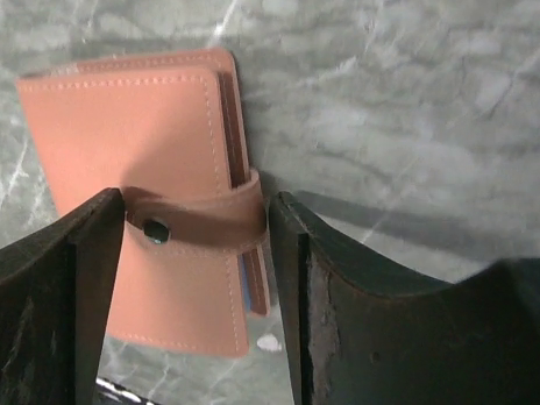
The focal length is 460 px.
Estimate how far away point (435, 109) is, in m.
0.126
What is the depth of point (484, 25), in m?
0.114
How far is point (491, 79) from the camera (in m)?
0.118
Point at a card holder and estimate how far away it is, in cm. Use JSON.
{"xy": [149, 126], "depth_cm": 13.8}
